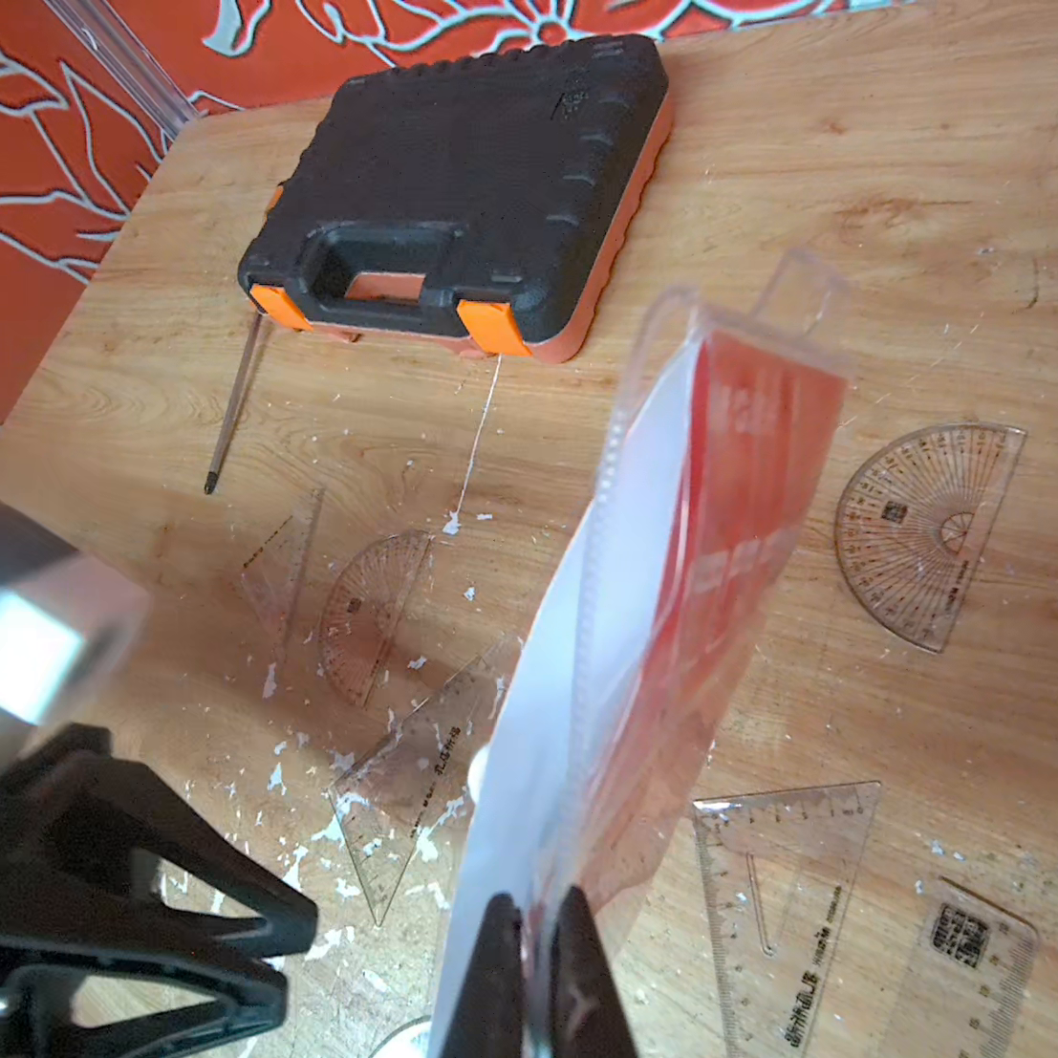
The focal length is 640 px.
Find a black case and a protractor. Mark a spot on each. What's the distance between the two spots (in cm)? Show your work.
Black case: at (465, 164), depth: about 39.7 cm
Protractor: at (917, 504), depth: about 27.6 cm
Gap in the image plane: about 29.2 cm
Depth gap = 39.7 - 27.6 = 12.1 cm
Straight-line distance = sqrt(gap in the image plane^2 + depth gap^2) = sqrt(29.2^2 + 12.1^2) = 31.6 cm
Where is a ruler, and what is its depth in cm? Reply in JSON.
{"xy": [950, 1029], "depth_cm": 21.2}
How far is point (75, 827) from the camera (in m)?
0.19
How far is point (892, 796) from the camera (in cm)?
24.2
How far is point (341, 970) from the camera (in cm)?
30.1
